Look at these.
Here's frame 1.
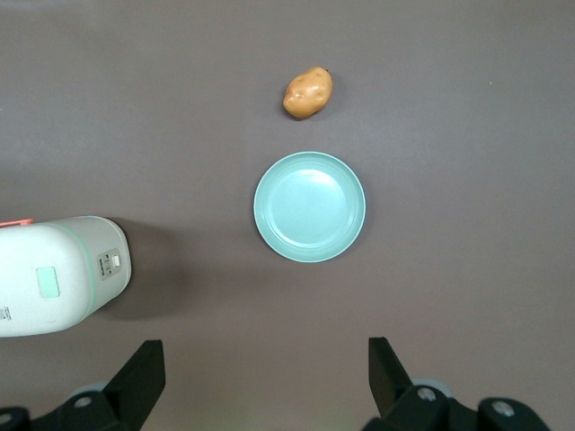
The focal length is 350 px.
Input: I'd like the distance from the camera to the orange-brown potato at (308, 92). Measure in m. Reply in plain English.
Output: Roughly 0.568 metres from the viewpoint.
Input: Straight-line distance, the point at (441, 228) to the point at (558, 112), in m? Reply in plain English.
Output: ~0.286 metres
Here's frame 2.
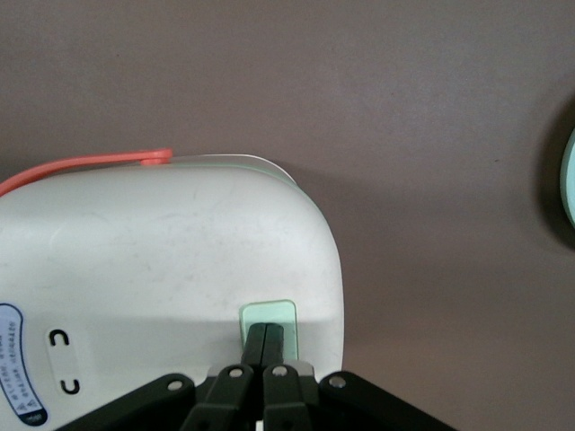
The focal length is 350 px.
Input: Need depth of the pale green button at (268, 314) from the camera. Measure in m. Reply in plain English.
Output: The pale green button at (268, 314) sits about 0.157 metres away.
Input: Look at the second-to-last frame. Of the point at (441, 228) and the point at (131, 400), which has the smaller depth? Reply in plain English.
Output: the point at (131, 400)
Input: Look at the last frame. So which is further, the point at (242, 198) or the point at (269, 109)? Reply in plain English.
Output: The point at (269, 109) is further away.
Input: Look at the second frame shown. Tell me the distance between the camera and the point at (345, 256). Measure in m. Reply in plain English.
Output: The depth is 0.349 metres.
